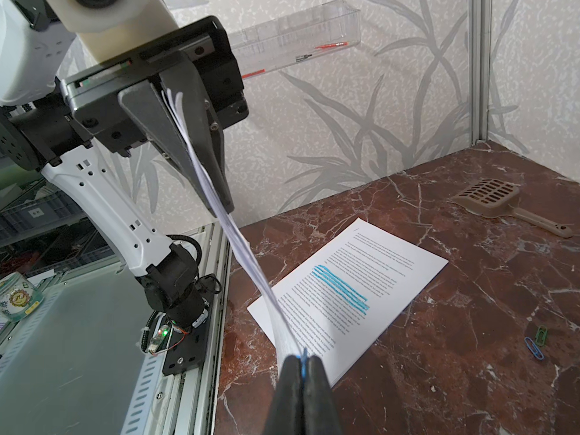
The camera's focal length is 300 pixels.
Question: If the hand keeps moving straight where it points, how far until the fingertips are level with the blue paperclip at x=530, y=344, in cm? Just the number.
Answer: 19

Question: Could you work out how far sideways the hand has to go to line up with the blue paperclip at x=530, y=344, in cm?
Answer: right 28

